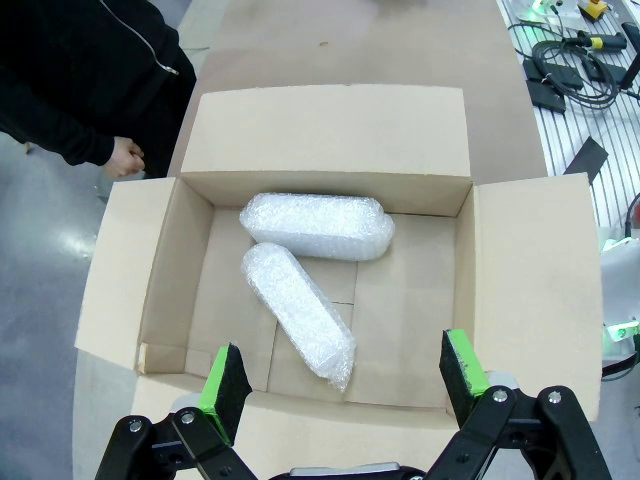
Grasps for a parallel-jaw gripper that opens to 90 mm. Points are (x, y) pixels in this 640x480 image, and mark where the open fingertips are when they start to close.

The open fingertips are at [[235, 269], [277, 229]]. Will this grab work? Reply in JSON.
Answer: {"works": false, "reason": "slips"}

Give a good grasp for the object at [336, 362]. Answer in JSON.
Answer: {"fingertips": [[280, 333], [334, 291]]}

